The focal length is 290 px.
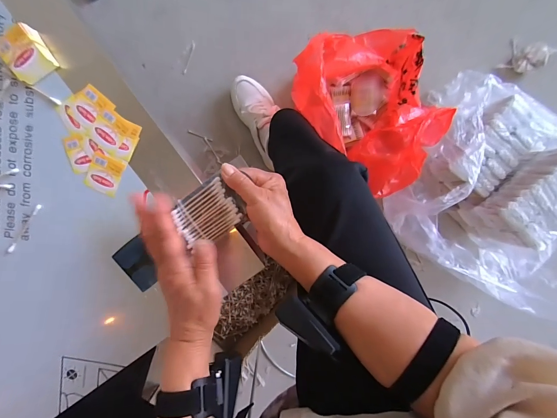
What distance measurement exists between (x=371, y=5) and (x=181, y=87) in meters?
0.536

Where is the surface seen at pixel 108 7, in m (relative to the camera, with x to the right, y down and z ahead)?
(-0.432, -0.510, 0.738)

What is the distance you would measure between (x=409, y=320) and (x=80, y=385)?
421mm

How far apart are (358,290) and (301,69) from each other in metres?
0.453

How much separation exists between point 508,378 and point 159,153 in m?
0.392

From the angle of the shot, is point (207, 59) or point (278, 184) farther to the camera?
point (207, 59)

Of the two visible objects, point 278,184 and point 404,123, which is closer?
point 278,184

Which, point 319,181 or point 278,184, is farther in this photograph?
point 319,181

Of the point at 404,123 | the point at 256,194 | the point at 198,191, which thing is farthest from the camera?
the point at 404,123

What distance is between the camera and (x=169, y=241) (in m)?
0.288

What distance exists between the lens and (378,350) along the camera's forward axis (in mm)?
261

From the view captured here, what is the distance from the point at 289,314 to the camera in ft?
0.978

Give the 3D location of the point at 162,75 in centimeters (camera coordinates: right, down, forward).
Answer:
(-30.8, -35.2, 76.6)

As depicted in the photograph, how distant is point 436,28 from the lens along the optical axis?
0.759 meters

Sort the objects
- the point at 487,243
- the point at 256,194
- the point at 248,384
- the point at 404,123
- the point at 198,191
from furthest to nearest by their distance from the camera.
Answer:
the point at 248,384 > the point at 487,243 > the point at 404,123 > the point at 198,191 > the point at 256,194

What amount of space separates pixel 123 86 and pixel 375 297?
360mm

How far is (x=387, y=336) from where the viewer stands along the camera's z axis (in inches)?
10.20

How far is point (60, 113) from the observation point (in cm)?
33.6

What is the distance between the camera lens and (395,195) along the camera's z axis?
65.5 cm

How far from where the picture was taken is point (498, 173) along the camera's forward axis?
0.624 metres

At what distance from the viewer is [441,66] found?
0.778 m

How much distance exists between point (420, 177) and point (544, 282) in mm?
356

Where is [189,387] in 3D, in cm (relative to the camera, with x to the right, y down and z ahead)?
(-8.6, 17.4, 27.6)
